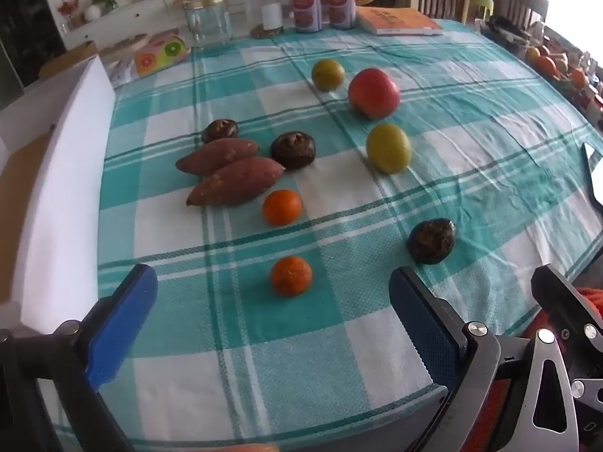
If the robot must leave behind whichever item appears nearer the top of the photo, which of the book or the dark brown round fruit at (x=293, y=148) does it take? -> the dark brown round fruit
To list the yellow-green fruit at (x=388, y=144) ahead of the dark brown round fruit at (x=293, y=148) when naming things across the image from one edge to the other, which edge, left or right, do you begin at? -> right
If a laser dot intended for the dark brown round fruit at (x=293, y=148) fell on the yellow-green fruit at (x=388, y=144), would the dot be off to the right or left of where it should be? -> right
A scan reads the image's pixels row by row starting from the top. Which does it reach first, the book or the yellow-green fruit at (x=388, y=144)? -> the book
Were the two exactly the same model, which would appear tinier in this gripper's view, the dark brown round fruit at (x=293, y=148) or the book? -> the book
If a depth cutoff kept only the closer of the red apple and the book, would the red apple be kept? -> yes
